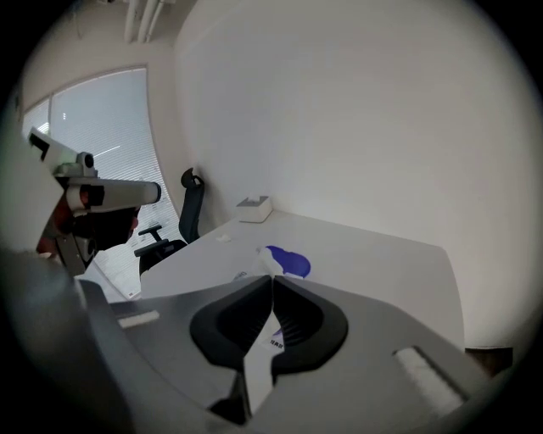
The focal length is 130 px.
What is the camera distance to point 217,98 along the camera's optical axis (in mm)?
492

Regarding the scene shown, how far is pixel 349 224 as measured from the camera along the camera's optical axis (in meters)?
0.385

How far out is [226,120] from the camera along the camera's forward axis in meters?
0.523

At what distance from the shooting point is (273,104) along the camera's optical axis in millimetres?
356

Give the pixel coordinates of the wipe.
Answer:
(257, 366)

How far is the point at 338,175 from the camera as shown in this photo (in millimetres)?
343

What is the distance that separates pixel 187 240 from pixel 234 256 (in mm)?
775

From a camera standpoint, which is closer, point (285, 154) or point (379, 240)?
point (379, 240)

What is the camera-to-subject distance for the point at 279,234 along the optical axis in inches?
16.49

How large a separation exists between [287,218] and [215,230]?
0.291m

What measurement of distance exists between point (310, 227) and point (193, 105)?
109.0 centimetres

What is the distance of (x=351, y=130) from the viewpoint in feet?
0.866

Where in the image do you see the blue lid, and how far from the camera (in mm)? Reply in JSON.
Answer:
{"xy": [287, 263], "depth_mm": 229}

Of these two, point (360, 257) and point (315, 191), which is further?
point (315, 191)

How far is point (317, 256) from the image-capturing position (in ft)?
1.023

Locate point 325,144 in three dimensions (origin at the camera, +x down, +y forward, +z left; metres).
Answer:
(-0.194, 0.325, -0.145)

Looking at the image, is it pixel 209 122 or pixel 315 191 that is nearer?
pixel 315 191

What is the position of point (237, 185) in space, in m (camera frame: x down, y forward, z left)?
(-0.153, 0.691, 0.208)

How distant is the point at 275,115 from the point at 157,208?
1307 millimetres
